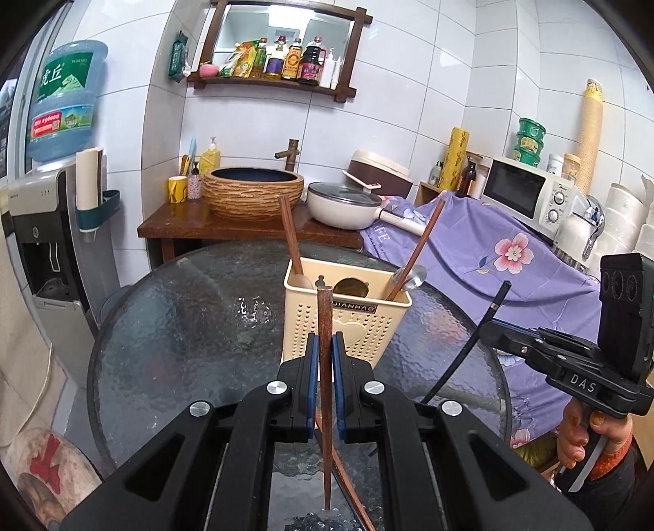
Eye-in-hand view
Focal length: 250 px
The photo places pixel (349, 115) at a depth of 1.031 m.
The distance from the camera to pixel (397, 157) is 1.195 m.
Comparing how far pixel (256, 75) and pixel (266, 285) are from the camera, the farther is pixel (256, 75).
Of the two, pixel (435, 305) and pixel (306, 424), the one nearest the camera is pixel (306, 424).
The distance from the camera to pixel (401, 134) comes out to 1.128 m.
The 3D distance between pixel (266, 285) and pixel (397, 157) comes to 1.063 m.
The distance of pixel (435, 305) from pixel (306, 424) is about 0.574 m.
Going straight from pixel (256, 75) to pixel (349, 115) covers 0.485 m.
